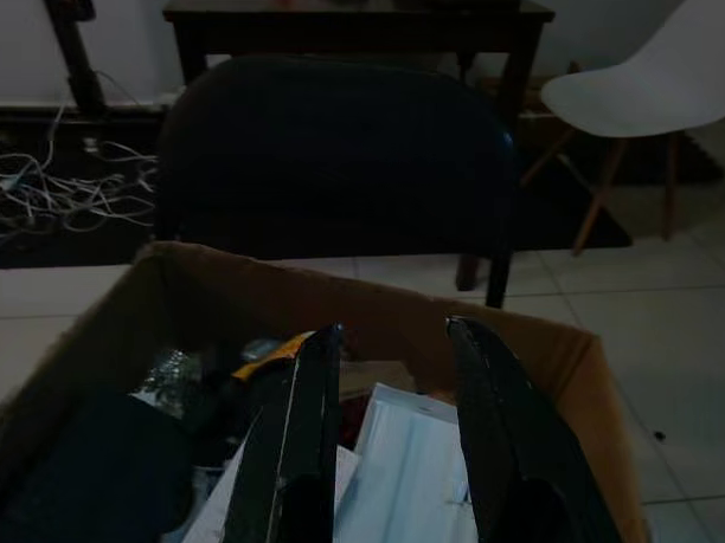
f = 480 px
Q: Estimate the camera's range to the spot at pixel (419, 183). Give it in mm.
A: The depth is 532 mm.
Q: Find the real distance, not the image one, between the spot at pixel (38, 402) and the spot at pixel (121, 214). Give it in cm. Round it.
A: It's about 119 cm.
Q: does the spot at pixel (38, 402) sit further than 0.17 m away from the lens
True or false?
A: True
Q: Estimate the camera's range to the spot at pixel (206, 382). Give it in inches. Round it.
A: Its depth is about 18 in.
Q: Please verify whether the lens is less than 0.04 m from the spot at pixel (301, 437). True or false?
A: False
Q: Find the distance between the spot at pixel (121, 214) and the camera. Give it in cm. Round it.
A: It's 145 cm away.
